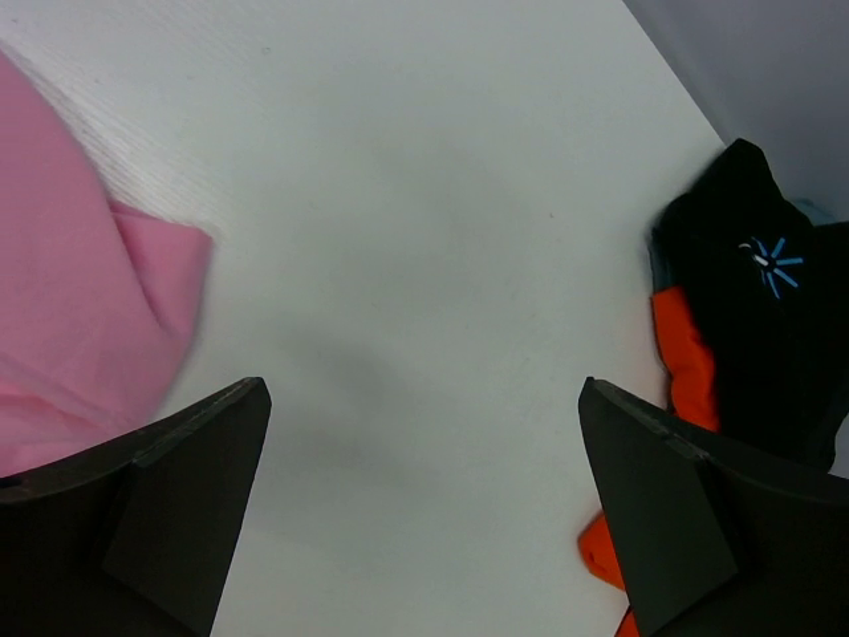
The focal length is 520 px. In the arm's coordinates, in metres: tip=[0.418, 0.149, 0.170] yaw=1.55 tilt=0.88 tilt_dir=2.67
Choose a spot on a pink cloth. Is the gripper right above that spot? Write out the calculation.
Pink cloth: at (101, 279)
Going straight down, the gripper lands at: (290, 331)
Offset right in the picture ≈ -0.090 m
Offset up in the picture ≈ 0.032 m
Picture right, in the arm's axes = (cos(yaw), sin(yaw)) = (cos(1.55), sin(1.55)) = (0.021, 1.000)
Picture up, in the arm's axes = (-sin(yaw), cos(yaw)) = (-1.000, 0.021)
Move = offset right × picture right + offset up × picture up = -0.090 × (0.021, 1.000) + 0.032 × (-1.000, 0.021) = (-0.034, -0.089) m
New position = tip + move = (0.418, 0.149) + (-0.034, -0.089) = (0.384, 0.060) m
Distance to move = √((-0.034)² + (-0.089)²) = 0.095 m
Lined up (within 0.02 m)? 0.095 ≥ 0.02, so no
